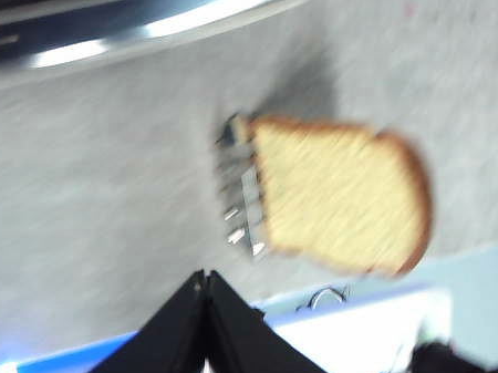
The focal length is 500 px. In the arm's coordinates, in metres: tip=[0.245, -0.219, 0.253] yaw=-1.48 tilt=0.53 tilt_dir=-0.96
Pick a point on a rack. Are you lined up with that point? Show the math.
Rack: at (239, 185)
Going straight down, the gripper lands at: (47, 192)
Gap right in the image ≈ 0.154 m
Gap up in the image ≈ -0.003 m
Image right, in the arm's axes = (cos(yaw), sin(yaw)) = (cos(-1.48), sin(-1.48)) = (0.091, -0.996)
Image up, in the arm's axes = (-sin(yaw), cos(yaw)) = (0.996, 0.091)
Move = gap right × image right + gap up × image up = 0.154 × (0.091, -0.996) + (-0.003) × (0.996, 0.091) = (0.011, -0.154) m
Goal = tip + move = (0.245, -0.219) + (0.011, -0.154) = (0.256, -0.373) m
Length of the move = √(0.011² + (-0.154)²) = 0.154 m
Lined up (within 0.02 m)? 0.154 ≥ 0.02, so no
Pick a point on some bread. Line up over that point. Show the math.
Bread: at (341, 196)
Going straight down, the gripper lands at: (47, 192)
Gap right in the image ≈ 0.189 m
Gap up in the image ≈ -0.005 m
Image right, in the arm's axes = (cos(yaw), sin(yaw)) = (cos(-1.48), sin(-1.48)) = (0.091, -0.996)
Image up, in the arm's axes = (-sin(yaw), cos(yaw)) = (0.996, 0.091)
Move = gap right × image right + gap up × image up = 0.189 × (0.091, -0.996) + (-0.005) × (0.996, 0.091) = (0.012, -0.189) m
Goal = tip + move = (0.245, -0.219) + (0.012, -0.189) = (0.257, -0.408) m
Length of the move = √(0.012² + (-0.189)²) = 0.189 m
Lined up already (within 0.02 m)? 0.189 ≥ 0.02, so no
